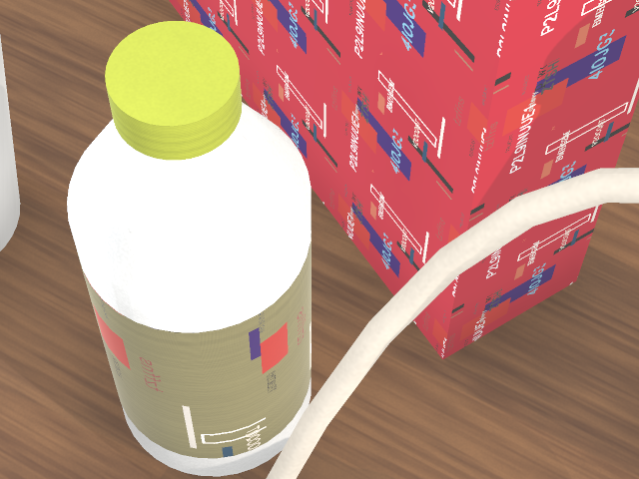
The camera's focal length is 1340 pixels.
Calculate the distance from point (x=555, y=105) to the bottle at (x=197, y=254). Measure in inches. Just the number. 4.0
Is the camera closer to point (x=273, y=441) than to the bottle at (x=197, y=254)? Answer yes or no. No
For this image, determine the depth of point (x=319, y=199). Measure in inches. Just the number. 18.8
